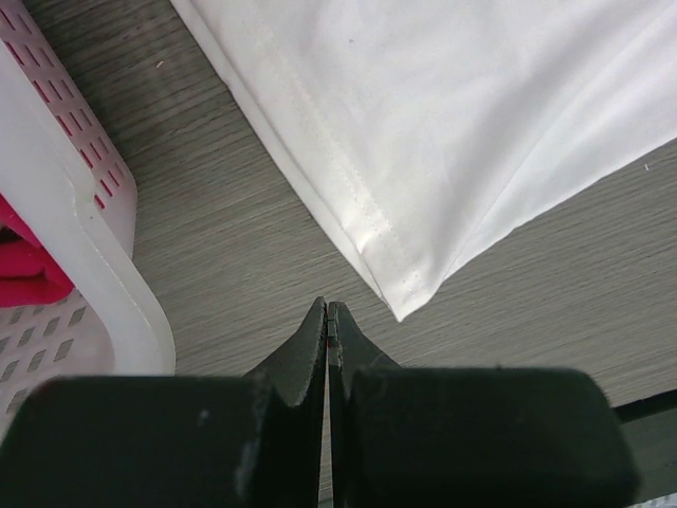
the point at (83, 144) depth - 13.3 cm.
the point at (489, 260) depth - 21.9 cm.
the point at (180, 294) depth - 21.3 cm.
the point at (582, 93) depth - 17.9 cm.
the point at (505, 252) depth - 21.7 cm.
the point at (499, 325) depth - 24.1 cm.
